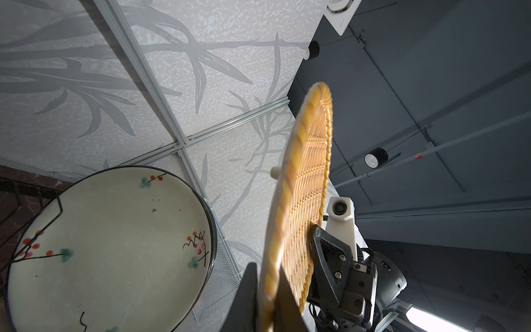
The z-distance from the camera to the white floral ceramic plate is 242 millimeters.
